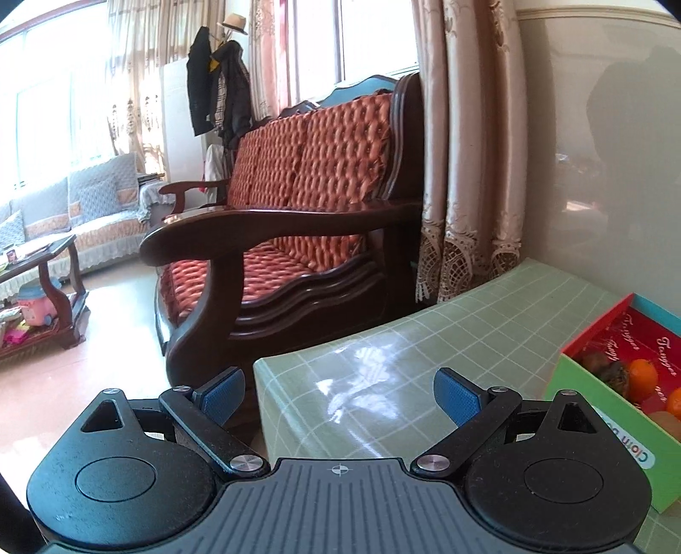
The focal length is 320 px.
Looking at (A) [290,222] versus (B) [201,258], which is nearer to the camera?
(B) [201,258]

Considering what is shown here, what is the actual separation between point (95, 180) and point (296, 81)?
204.6cm

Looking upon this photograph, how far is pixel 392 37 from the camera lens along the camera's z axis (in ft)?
2.75

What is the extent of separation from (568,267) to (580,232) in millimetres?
78

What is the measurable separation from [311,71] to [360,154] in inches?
38.72

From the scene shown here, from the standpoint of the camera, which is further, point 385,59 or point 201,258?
point 385,59

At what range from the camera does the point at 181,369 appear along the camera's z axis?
0.55 m

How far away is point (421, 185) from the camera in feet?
2.29

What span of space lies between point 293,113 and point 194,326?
106.1 cm

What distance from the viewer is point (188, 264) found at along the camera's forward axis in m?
0.86

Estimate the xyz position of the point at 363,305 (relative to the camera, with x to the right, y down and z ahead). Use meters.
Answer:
(0.052, 0.026, 0.732)

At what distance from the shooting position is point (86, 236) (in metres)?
1.81

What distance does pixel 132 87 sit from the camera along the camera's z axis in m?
2.21

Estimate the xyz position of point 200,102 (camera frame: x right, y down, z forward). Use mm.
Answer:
(-954, -1302, 1719)

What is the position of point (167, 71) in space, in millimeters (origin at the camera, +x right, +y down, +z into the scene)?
(-1622, -2078, 2091)

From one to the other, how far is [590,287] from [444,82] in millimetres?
464

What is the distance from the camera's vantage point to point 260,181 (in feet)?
4.53

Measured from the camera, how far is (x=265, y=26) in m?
1.33

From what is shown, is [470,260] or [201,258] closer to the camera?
[201,258]

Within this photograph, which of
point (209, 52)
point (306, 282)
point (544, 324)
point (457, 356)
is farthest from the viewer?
point (209, 52)

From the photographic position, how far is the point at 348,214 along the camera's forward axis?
59.6 cm

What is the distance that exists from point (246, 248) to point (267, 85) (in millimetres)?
1502

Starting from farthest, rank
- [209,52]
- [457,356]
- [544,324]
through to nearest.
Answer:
[209,52] > [544,324] > [457,356]
